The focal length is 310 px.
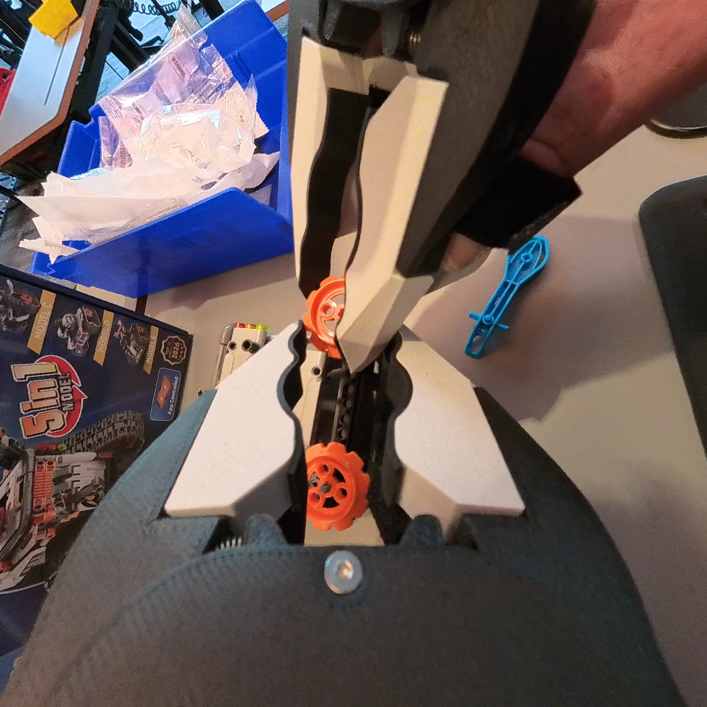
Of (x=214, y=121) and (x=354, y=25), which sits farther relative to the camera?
(x=214, y=121)

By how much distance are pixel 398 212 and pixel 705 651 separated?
0.835 ft

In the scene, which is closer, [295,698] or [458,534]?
[295,698]

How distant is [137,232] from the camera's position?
262 mm

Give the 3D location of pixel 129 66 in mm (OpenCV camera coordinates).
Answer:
(-1559, -1988, 2143)

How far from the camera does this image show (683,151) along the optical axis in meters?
0.213

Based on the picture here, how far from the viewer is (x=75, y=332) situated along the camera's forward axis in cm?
24.6

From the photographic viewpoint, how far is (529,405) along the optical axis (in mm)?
210

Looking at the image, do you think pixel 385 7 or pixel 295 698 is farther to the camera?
pixel 385 7

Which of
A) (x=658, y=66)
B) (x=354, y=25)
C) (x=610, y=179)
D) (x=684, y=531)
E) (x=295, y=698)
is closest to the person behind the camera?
(x=295, y=698)

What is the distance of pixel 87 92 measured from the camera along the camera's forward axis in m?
1.604

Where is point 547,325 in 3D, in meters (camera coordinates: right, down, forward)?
(0.134, -0.019, 0.218)

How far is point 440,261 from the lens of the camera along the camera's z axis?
0.285 feet

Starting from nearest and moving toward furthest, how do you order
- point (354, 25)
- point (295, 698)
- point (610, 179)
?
point (295, 698), point (354, 25), point (610, 179)

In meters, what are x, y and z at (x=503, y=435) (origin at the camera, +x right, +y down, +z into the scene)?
(0.037, 0.021, 0.078)

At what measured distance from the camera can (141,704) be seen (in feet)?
0.120

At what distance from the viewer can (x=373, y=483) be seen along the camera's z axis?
18.6cm

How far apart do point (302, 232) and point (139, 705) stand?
12.9 centimetres

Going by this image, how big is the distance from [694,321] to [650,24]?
0.184 m

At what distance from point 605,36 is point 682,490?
0.218m

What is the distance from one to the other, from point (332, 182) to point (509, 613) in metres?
0.128

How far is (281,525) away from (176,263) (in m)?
0.279

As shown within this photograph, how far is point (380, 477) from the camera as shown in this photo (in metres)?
0.173
